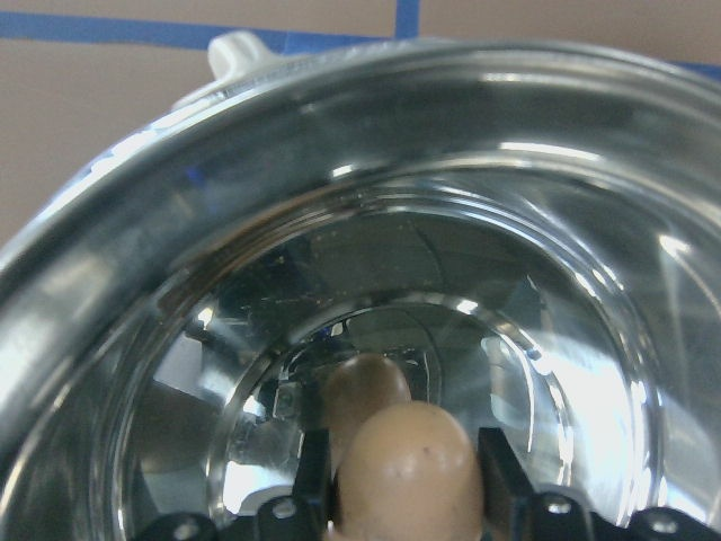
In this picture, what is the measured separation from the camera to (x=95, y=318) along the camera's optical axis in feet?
0.322

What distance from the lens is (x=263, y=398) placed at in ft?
0.649

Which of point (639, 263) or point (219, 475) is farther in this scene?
point (219, 475)

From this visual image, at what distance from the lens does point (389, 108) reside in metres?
0.096

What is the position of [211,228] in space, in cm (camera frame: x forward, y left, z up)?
(10.3, 3.0, 0.8)

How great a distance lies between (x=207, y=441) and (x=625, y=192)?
163 millimetres

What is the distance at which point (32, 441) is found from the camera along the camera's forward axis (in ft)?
0.324

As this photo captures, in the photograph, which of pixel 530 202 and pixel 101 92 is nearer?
pixel 530 202

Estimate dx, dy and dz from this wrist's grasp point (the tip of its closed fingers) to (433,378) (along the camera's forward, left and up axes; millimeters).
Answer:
(46, -15, 15)

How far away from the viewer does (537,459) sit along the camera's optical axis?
0.672ft

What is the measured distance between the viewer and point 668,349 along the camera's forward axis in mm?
186

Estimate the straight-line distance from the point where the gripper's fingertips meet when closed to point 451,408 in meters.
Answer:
0.051

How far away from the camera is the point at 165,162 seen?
0.294ft

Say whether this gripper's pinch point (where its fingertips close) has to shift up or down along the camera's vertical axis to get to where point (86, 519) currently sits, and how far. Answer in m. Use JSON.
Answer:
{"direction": "down", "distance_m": 0.020}

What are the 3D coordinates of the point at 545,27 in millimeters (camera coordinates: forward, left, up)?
(230, -80, 107)

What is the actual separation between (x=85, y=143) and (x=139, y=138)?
0.134m

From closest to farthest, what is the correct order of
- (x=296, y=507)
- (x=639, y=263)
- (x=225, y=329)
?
(x=296, y=507), (x=639, y=263), (x=225, y=329)

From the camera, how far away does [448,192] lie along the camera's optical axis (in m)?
0.178

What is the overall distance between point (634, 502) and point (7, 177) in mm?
269

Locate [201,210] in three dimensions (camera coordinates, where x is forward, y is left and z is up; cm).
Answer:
(9.9, 3.1, 1.1)

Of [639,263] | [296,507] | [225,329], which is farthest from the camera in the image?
[225,329]

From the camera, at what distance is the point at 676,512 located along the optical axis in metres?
0.104

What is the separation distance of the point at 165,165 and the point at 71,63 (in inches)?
5.73

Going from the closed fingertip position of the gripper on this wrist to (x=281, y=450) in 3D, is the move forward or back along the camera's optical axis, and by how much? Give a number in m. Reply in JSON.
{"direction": "forward", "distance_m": 0.034}

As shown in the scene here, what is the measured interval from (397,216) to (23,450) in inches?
5.00

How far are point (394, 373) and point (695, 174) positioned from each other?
4.56 inches
